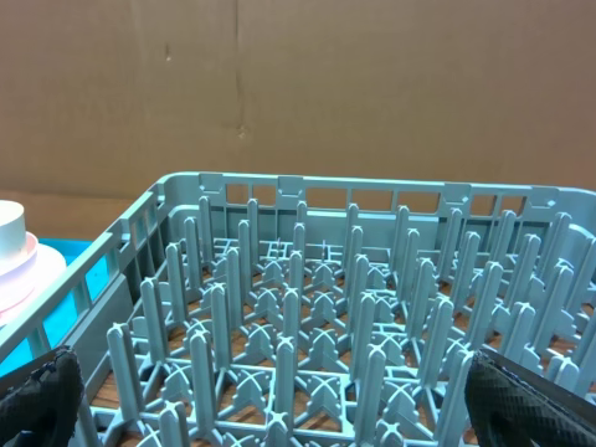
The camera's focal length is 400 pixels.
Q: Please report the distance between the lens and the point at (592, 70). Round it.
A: 0.51 m
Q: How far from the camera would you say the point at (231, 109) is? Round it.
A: 0.57 m
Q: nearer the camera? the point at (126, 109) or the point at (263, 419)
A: the point at (263, 419)
